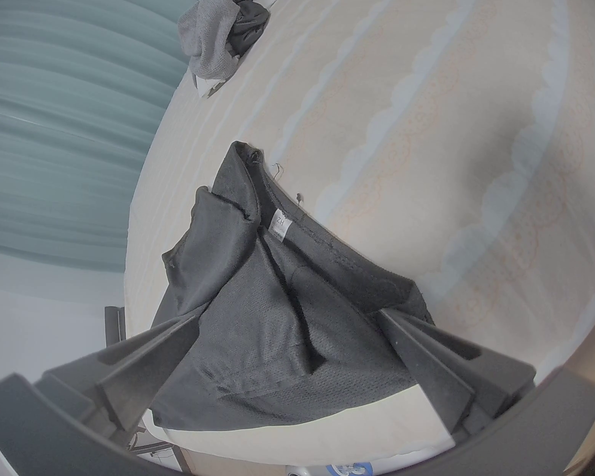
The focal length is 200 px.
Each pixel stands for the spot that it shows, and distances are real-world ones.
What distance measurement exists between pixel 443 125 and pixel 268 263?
0.14 metres

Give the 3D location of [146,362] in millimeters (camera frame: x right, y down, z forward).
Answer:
(-50, 44, 50)

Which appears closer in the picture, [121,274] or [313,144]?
[313,144]

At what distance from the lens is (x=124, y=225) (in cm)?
157.4

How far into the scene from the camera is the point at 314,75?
14.4 centimetres

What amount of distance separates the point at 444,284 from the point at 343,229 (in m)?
0.06

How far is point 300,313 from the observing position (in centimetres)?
11.3

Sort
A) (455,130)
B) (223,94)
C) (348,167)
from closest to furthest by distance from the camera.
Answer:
1. (455,130)
2. (348,167)
3. (223,94)

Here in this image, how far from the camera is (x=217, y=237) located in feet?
0.61

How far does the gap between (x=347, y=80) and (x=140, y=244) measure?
2.654ft

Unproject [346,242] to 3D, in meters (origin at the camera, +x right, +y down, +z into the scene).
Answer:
(0.029, 0.003, 0.115)

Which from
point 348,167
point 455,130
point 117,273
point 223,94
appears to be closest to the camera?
point 455,130

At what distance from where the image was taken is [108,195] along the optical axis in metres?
1.27

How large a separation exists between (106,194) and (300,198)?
6.684ft

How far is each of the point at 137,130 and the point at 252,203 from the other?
5.375 feet

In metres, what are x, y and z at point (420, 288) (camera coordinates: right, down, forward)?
(0.059, 0.025, 0.086)

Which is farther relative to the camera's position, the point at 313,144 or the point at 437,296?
the point at 313,144

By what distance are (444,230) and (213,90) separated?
42.7 centimetres

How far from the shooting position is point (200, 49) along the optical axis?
0.721ft

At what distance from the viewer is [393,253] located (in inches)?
3.81

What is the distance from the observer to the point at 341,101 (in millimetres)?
124

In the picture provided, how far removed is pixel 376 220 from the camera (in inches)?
4.11

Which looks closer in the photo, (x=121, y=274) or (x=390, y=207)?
(x=390, y=207)
